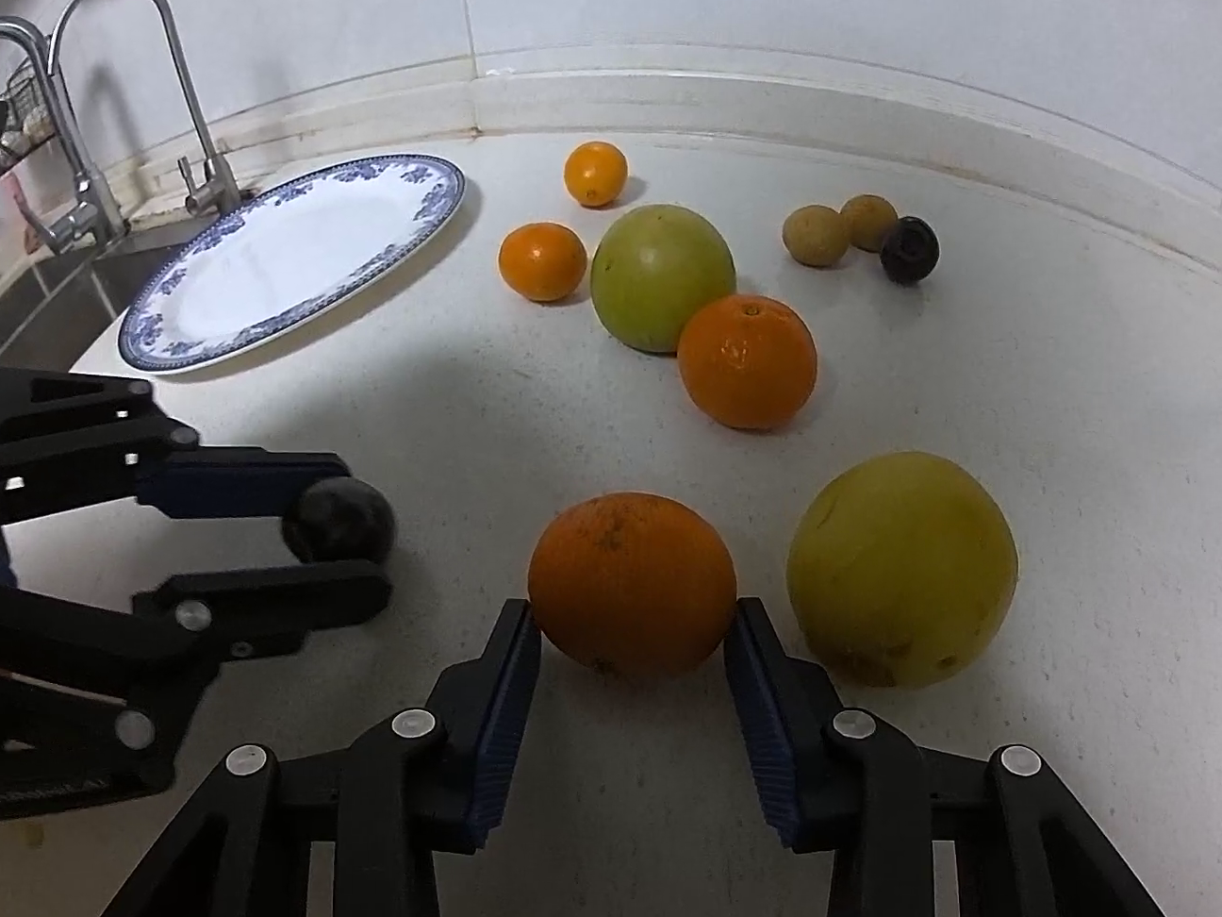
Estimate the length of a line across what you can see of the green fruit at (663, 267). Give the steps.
Physical span ~ 4.9 cm
Edges: (604, 329), (707, 221)
Apparent span = sqrt((707 - 604)**2 + (329 - 221)**2) = 149 px
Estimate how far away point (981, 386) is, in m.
0.179
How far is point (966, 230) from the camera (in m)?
0.255
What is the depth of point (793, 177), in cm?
29.0
